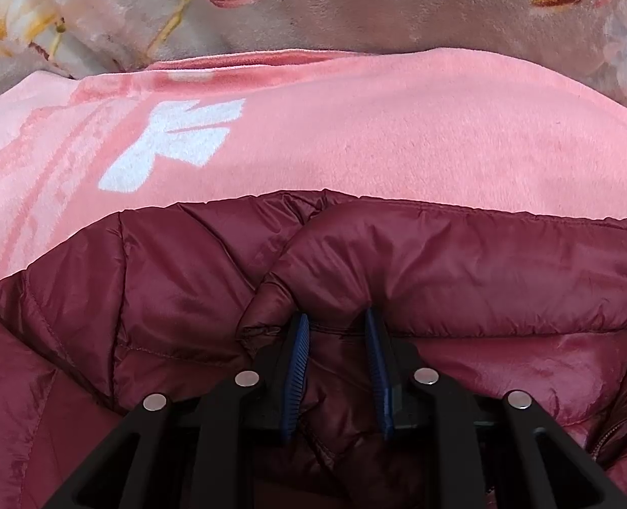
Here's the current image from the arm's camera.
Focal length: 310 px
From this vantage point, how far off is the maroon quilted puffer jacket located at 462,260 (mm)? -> 106 millimetres
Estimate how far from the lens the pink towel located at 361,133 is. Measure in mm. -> 166 millimetres
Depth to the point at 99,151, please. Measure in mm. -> 184 millimetres
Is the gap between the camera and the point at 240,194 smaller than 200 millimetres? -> yes
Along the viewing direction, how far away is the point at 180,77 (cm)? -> 22.3 centimetres
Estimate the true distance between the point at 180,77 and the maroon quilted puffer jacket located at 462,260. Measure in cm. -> 26.1 centimetres
